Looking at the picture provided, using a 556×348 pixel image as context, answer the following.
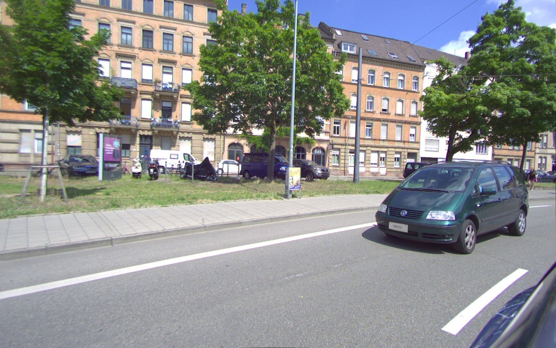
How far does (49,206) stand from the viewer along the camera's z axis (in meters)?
7.76

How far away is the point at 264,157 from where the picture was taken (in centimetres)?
2097

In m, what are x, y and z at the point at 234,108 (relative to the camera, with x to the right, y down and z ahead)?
(-2.10, -3.16, 15.34)

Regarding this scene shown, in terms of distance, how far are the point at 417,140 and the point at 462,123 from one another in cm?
1744

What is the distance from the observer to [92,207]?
8.24 meters

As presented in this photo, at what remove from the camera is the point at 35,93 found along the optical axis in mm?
8009

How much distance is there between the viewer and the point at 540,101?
17.7 m

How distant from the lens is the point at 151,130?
2974cm

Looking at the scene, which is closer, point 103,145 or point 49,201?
point 49,201

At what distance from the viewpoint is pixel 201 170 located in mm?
16846

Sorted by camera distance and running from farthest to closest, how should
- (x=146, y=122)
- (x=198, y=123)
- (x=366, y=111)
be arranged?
1. (x=366, y=111)
2. (x=146, y=122)
3. (x=198, y=123)

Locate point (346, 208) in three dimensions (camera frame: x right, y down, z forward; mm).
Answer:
(2493, 1255, 9964)

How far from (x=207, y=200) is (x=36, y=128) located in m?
26.4

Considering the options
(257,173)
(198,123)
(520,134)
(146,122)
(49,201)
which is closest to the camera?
(49,201)

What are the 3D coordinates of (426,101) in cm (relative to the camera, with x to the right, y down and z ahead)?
(1040, -453, 1959)

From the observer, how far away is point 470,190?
558 cm

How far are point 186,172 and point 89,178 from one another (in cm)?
508

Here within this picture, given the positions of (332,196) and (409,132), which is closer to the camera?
(332,196)

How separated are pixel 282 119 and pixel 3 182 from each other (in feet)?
46.9

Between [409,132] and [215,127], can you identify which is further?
[409,132]

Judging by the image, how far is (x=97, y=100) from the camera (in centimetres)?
1559

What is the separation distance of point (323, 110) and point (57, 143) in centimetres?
2593

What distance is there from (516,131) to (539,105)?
2.34 meters
